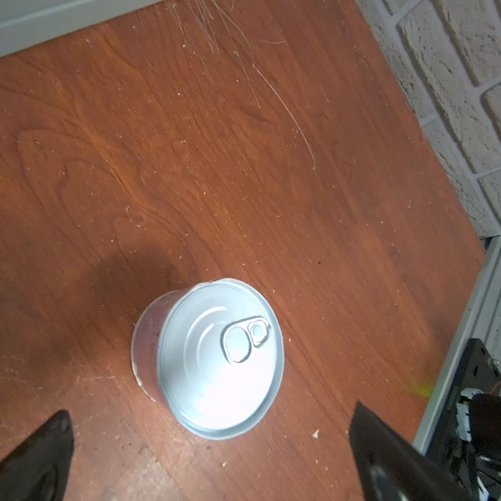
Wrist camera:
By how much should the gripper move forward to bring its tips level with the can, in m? 0.049
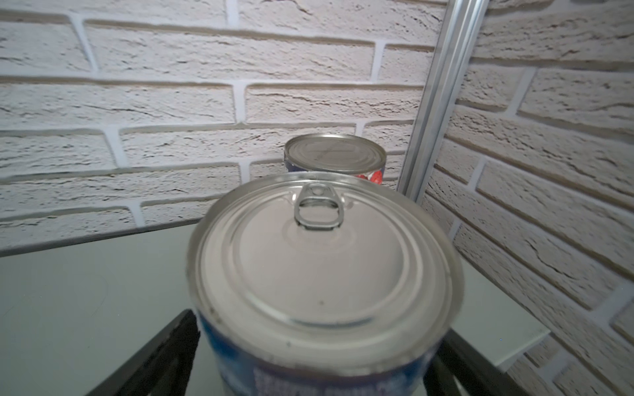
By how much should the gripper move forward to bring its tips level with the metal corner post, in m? 0.286
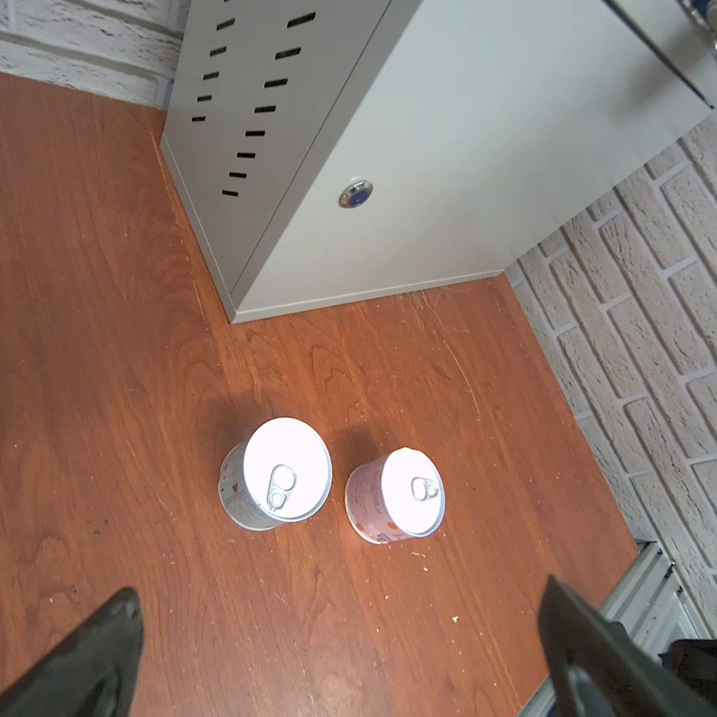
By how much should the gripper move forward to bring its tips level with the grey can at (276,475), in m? 0.182
